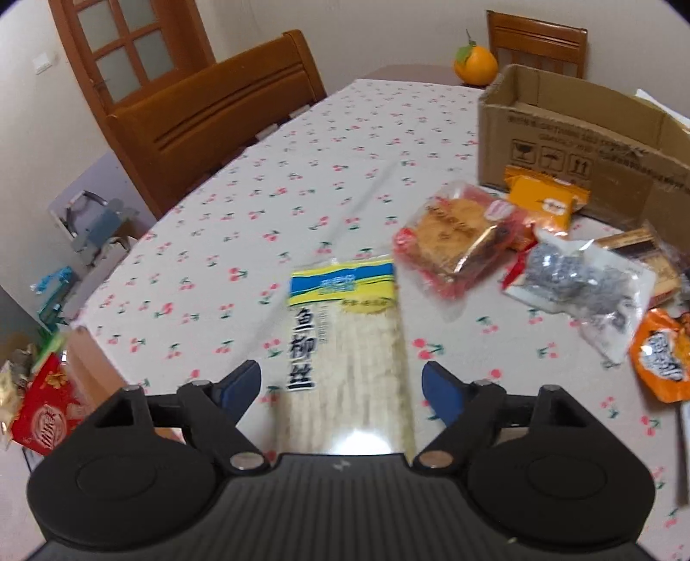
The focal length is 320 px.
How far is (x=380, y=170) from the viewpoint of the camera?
291 mm

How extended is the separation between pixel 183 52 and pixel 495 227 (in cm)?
208.9

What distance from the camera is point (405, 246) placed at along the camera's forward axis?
0.205 metres

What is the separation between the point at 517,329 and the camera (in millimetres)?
165

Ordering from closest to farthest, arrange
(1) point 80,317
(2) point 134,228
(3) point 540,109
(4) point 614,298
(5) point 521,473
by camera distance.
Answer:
(5) point 521,473
(4) point 614,298
(1) point 80,317
(3) point 540,109
(2) point 134,228

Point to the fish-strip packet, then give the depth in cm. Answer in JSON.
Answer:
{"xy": [345, 340], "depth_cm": 18.3}

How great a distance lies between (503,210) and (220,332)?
0.198m

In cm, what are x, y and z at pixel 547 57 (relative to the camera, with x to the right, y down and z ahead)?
(74.1, -83.8, 74.3)

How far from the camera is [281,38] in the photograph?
0.442 meters

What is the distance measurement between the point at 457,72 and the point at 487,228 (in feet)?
1.493

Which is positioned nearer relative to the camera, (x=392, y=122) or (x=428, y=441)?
(x=428, y=441)

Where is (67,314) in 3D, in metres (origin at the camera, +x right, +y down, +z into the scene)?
(-1.126, 0.101, 0.957)

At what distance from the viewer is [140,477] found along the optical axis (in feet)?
0.152

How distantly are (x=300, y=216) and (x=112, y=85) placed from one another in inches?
69.68

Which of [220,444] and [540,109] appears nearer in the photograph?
[220,444]

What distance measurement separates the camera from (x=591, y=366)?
0.138 metres

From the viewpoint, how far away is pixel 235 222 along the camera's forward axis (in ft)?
0.923

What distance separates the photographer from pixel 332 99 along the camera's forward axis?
471mm
